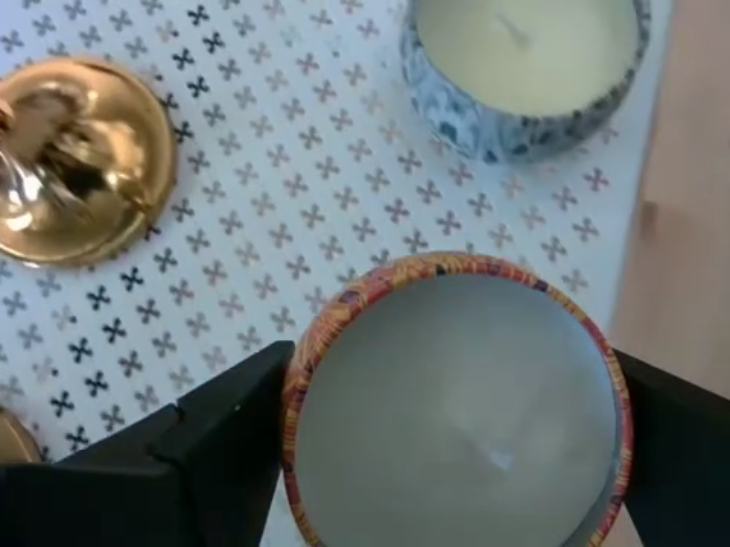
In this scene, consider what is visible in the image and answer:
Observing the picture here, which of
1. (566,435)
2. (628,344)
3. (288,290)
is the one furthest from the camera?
(628,344)

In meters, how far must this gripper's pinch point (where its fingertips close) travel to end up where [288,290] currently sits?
0.082

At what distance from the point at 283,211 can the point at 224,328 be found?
46mm

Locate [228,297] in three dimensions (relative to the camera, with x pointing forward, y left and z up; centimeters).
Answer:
(17.6, 4.8, -0.8)

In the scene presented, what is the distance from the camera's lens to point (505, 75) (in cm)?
13.7

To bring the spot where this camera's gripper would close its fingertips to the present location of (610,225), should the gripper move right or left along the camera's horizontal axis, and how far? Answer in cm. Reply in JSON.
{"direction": "right", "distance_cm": 6.5}

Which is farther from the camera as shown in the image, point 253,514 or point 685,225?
point 685,225

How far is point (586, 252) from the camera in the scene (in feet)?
0.530

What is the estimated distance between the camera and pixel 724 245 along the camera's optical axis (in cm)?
28.1

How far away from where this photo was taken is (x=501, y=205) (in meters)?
0.169

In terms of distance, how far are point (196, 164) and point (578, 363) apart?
0.145 meters

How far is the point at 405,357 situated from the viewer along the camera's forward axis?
99 millimetres

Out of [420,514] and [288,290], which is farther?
[288,290]

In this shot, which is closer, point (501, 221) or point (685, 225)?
point (501, 221)

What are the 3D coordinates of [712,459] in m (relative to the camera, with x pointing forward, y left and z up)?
(0.064, -0.048, -0.026)

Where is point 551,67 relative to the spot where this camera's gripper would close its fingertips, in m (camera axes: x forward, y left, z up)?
(0.026, -0.035, 0.078)

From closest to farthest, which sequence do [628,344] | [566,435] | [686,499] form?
[686,499]
[566,435]
[628,344]

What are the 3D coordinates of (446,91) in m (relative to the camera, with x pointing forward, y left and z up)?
(0.121, -0.020, 0.045)

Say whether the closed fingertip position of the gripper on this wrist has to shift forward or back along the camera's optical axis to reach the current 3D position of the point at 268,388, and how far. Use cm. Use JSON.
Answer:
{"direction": "back", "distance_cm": 2.2}

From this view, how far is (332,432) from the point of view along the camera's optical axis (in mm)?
98

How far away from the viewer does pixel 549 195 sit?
0.166 meters

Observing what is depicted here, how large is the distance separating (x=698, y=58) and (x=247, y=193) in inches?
12.02

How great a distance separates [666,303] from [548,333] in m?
0.234

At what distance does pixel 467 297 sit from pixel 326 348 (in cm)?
2.9

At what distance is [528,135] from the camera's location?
121mm

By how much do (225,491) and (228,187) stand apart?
12.7 centimetres

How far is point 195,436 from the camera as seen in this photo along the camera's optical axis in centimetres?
6.6
